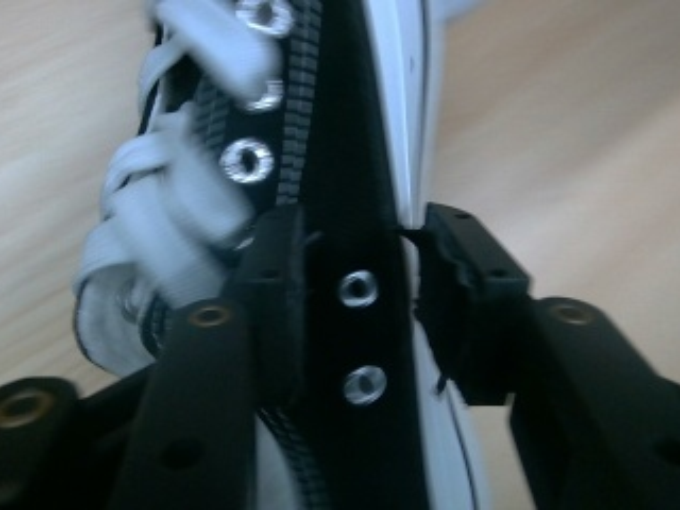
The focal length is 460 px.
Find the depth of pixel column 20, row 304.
The camera is 158mm from pixel column 20, row 304.

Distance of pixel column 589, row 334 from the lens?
72mm.

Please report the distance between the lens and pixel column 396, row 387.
It's roughly 100mm from the lens.

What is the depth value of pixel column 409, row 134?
It's 107mm away.

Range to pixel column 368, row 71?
101mm, roughly.

